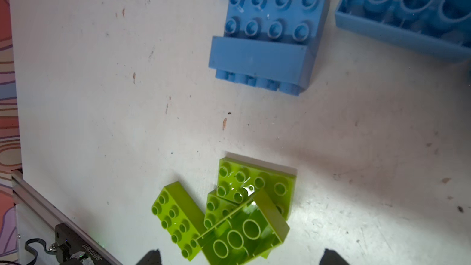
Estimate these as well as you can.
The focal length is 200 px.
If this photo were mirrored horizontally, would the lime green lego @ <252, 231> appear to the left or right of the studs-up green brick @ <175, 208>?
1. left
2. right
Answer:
1
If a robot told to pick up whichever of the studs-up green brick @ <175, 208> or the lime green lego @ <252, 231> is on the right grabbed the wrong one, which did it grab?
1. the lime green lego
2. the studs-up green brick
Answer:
2
